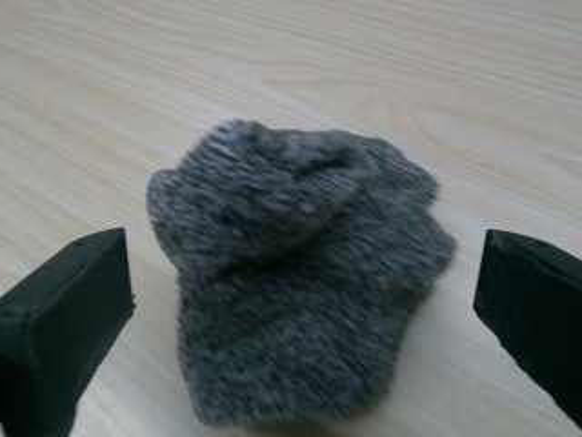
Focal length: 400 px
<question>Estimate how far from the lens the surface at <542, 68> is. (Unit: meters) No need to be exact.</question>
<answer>Around 0.24 meters.</answer>
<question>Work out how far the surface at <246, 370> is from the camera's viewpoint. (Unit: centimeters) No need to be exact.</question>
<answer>12 centimeters from the camera.</answer>
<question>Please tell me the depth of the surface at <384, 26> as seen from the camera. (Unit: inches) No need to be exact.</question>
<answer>Approximately 11 inches.</answer>
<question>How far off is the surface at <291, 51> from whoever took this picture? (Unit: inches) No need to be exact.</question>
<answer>Close to 10 inches.</answer>
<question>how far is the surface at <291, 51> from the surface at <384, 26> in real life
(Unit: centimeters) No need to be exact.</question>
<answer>Best guess: 7 centimeters.</answer>
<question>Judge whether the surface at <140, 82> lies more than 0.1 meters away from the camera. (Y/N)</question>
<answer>Y</answer>
